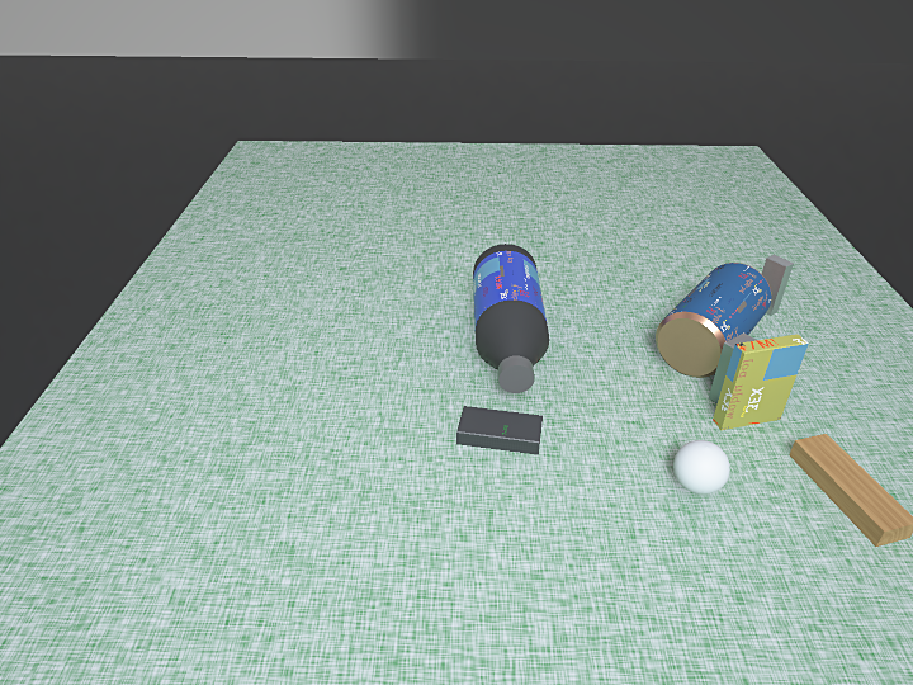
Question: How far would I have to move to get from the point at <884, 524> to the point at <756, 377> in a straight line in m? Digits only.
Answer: 0.13

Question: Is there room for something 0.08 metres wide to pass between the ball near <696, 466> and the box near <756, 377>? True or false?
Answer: false

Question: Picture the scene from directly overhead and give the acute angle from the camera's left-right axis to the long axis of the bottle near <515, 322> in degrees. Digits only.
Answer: 90

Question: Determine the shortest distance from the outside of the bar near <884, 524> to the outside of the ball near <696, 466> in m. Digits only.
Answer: 0.07

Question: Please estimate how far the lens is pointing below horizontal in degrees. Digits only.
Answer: 36

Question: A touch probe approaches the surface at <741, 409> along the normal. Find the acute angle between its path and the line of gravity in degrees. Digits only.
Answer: 90

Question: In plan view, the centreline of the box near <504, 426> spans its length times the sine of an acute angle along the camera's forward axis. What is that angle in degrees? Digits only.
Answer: 10

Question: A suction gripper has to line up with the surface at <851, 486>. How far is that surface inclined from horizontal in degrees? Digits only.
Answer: 1

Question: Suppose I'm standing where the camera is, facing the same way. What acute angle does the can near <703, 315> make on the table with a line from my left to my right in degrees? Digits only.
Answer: 51

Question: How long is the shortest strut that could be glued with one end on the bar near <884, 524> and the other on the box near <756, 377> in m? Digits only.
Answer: 0.04

